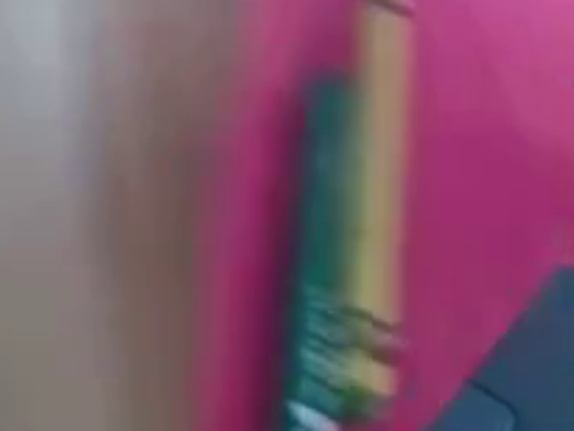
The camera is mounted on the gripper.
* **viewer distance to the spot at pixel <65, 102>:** 6.7 inches
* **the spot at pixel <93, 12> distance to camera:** 7.0 inches
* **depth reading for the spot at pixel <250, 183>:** 6.6 inches
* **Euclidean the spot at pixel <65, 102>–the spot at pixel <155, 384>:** 2.0 inches
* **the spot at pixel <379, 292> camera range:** 6.1 inches
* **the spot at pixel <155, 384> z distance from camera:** 6.1 inches
